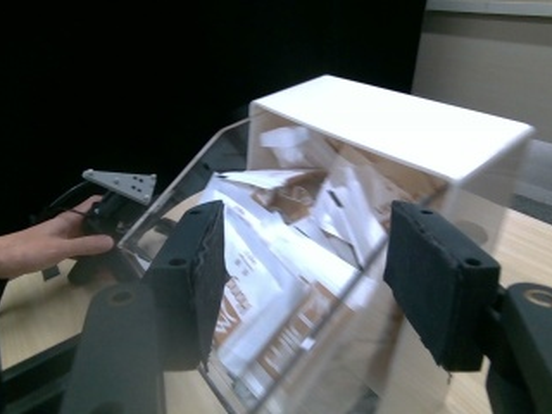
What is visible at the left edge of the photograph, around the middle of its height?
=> A person's hand
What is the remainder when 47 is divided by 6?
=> The remainder is 5.
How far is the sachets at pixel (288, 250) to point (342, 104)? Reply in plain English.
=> Around 94 millimeters, point to point.
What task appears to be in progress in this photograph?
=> The gripper appears to be reaching towards a container of paper packets, possibly to pick one up.
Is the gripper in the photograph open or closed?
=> The gripper is open.
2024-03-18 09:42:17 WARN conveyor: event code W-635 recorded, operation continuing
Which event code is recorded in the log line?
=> W-635
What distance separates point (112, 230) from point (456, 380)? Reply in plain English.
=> About 382 millimeters, straight-line.
